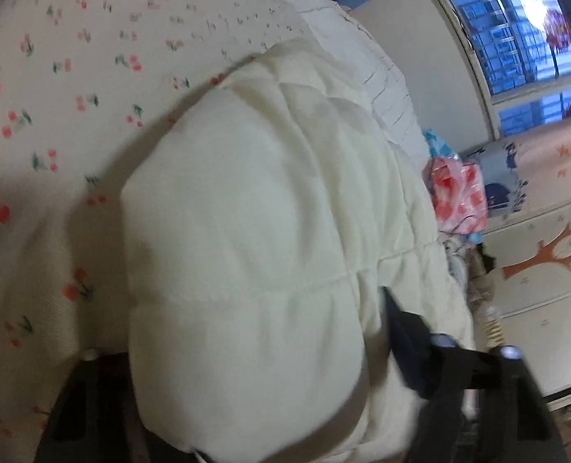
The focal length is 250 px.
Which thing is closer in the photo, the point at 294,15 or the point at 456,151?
the point at 294,15

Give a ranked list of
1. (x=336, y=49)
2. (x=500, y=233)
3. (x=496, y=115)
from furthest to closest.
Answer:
(x=500, y=233), (x=496, y=115), (x=336, y=49)

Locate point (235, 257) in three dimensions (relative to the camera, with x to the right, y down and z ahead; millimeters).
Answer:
(-14, 7, 69)

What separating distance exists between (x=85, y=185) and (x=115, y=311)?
0.05 metres

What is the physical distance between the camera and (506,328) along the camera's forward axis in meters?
1.01

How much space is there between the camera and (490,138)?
940mm

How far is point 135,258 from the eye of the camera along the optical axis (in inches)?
2.37

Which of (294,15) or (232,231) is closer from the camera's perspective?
(232,231)

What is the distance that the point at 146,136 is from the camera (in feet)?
0.36

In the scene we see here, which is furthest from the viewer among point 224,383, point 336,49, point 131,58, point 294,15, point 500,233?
point 500,233

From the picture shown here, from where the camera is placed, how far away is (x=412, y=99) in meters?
0.92

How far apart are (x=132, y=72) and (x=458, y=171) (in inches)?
37.82

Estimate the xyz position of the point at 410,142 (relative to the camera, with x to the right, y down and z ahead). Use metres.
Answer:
(0.396, -0.284, 0.703)

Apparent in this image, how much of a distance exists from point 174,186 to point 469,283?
1.10 m

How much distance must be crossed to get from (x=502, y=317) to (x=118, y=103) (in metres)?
1.82

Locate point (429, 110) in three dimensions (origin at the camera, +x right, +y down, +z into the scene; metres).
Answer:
(0.664, -0.566, 0.939)

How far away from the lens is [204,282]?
62mm

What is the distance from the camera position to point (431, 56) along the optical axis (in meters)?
0.74

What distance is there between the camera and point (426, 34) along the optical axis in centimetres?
66.9

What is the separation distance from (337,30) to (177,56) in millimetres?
584

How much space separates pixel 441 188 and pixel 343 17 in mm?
673

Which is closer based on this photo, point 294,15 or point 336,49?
point 294,15

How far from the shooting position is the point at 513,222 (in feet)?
4.09
